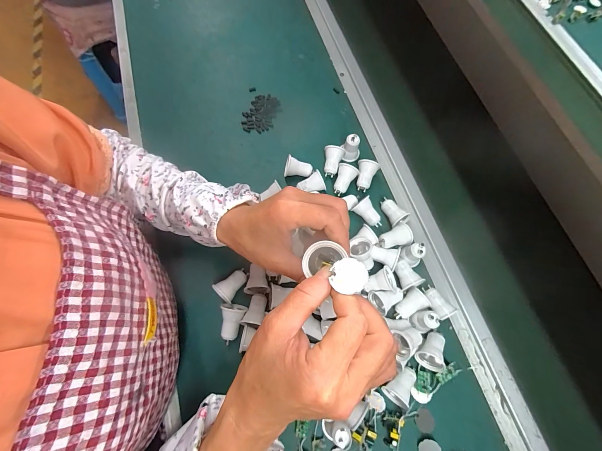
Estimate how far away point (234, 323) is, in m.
0.33
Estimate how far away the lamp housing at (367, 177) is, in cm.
41.8
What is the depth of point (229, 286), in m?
0.35
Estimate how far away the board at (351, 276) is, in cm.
17.3
